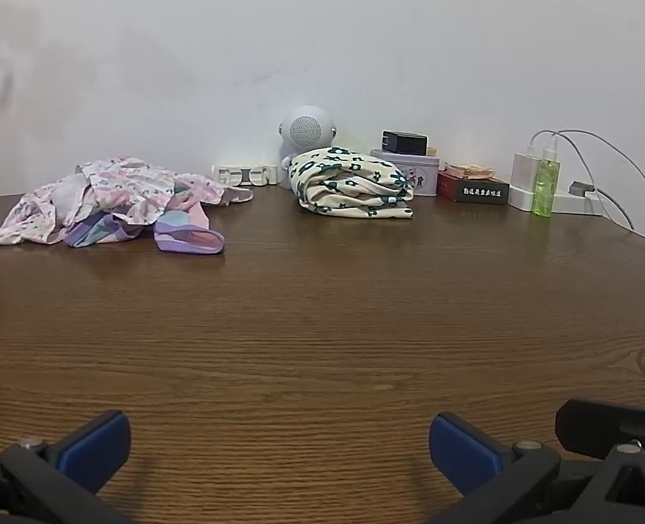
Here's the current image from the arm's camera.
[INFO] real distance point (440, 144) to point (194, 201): 46.5 cm
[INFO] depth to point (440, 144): 77.9 cm
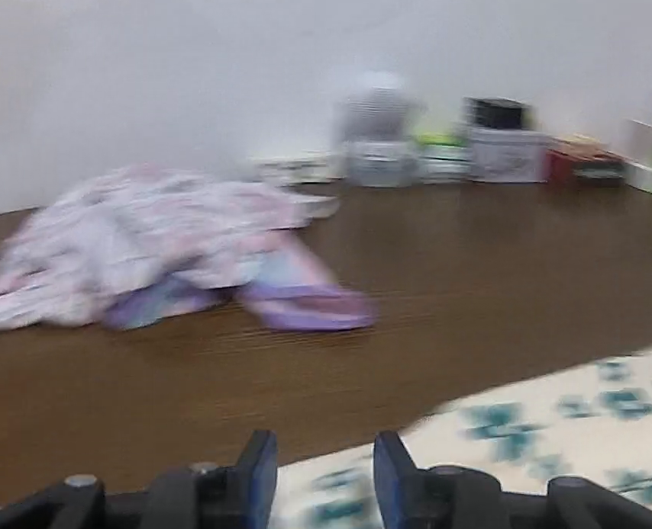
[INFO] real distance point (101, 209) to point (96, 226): 1.8 cm
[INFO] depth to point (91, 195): 42.6 cm
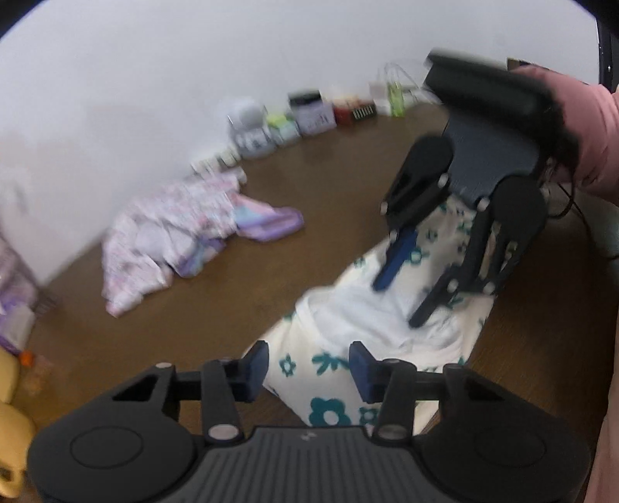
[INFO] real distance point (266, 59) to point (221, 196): 43.1 cm
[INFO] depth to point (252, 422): 20.4 cm
